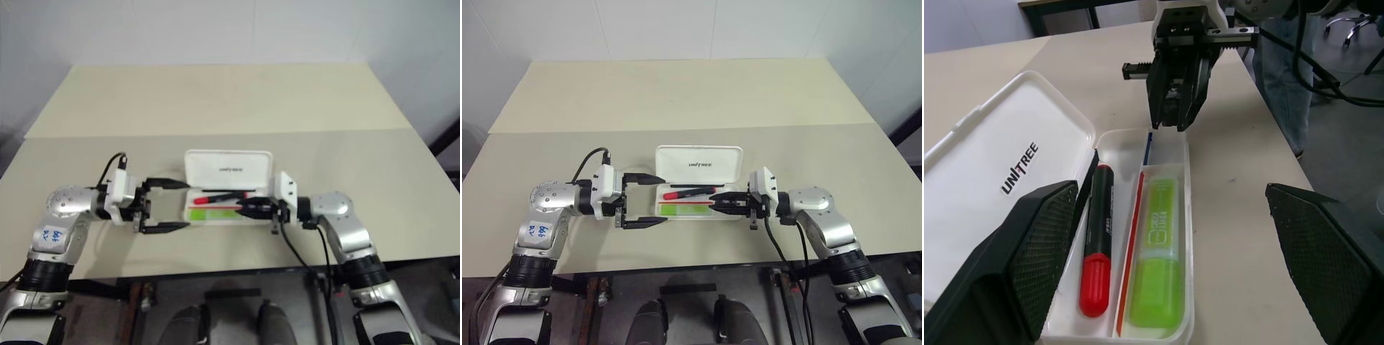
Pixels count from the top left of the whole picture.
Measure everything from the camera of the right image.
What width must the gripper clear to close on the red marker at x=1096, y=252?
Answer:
1.8 cm
